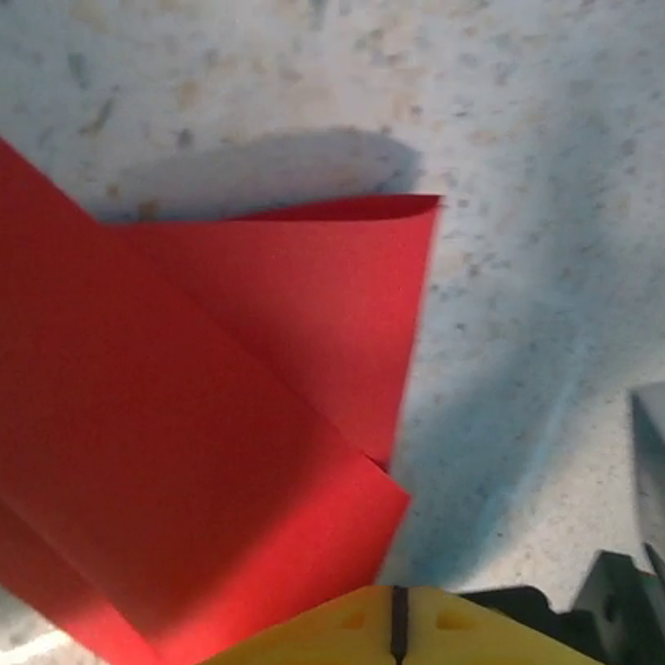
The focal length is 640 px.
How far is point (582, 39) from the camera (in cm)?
11.5
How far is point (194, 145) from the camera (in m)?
0.069
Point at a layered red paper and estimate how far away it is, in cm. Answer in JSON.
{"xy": [137, 418], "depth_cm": 7.5}
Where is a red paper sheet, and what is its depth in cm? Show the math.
Position in the image: (86, 391)
Opposite edges: (24, 519), (208, 319)
Apparent size = √((208 − 24)² + (519 − 319)²) = 272 px
True size ≈ 3.1 cm
Distance = focal length × true size / apparent size = 640 × 3.1 / 272 = 7.3 cm
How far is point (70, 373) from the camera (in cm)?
6.7
